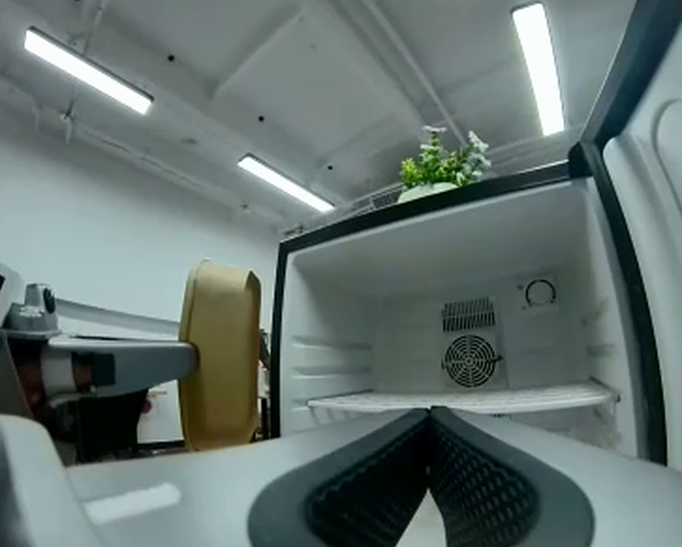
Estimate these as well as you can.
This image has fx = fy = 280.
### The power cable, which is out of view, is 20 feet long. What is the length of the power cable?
The power cable is 20 feet long.

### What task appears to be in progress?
Possibly placing an item into a refrigerator.

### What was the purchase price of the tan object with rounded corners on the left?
The photo cannot show its price.

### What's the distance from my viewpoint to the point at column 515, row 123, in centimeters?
Approximately 254.1 centimeters

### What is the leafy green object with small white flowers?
A potted plant.

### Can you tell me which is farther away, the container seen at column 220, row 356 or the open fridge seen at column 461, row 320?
The open fridge

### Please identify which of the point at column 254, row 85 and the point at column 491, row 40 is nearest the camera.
The point at column 491, row 40

